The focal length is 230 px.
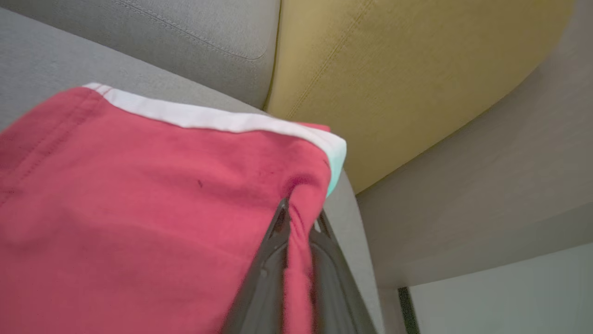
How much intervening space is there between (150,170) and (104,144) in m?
0.043

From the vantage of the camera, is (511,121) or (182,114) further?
(511,121)

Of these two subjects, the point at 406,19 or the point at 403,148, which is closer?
the point at 406,19

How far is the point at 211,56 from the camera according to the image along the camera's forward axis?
1.199 feet

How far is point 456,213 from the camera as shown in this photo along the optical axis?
16.24 inches

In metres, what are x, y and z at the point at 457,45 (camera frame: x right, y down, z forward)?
(0.194, -0.170, 0.268)

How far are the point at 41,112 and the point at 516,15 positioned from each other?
0.464 metres

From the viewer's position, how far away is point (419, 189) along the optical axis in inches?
19.07

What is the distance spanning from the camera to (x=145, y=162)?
6.68 inches

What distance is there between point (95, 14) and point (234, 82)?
0.665 ft

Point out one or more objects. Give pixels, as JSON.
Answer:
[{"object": "grey sofa cushion", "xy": [41, 61]}, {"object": "folded red garment", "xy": [138, 208]}]

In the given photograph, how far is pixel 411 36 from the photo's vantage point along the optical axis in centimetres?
26.7

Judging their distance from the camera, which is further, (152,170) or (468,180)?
(468,180)

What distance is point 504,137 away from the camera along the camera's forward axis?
1.233 feet

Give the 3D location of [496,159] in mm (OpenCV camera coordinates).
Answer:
(339, -44, 378)

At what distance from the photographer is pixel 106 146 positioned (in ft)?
0.552

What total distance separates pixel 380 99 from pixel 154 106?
283 mm

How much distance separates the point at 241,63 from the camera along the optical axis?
0.391 m
